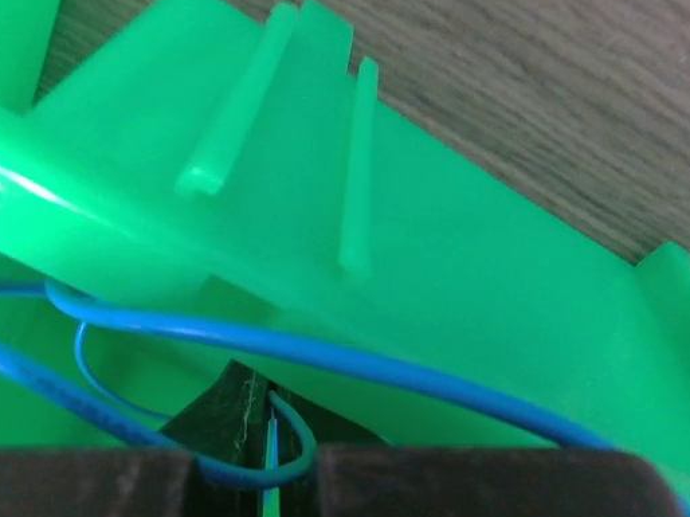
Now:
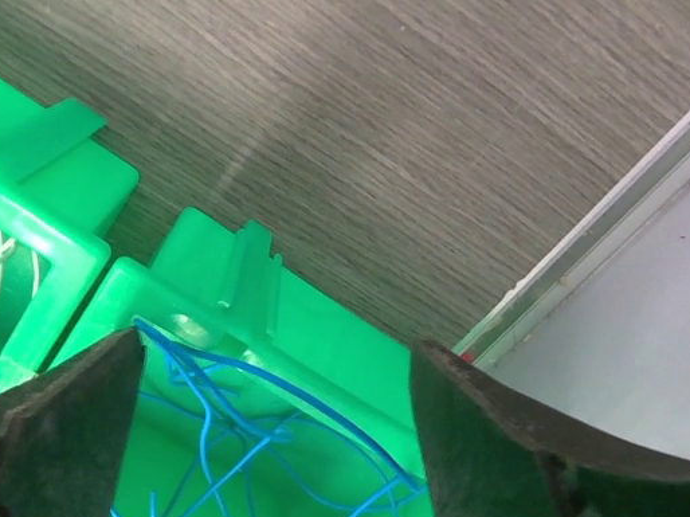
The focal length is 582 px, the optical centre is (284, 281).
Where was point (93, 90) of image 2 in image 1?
out of view
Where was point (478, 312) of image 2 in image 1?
out of view
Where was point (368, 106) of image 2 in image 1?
out of view
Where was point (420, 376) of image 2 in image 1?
on the gripper
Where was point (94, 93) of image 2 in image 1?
out of view
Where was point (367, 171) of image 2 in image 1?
out of view
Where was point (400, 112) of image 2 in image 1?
out of view
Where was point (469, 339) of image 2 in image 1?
out of view
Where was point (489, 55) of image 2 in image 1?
out of view
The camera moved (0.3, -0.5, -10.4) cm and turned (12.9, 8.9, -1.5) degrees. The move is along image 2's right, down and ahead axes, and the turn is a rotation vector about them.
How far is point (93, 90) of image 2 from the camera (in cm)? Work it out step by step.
In image 1: out of view, so can't triangulate
Depth by eye: about 20.1 cm
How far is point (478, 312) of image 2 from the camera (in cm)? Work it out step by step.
In image 1: out of view, so can't triangulate
Depth by eye: about 23.4 cm
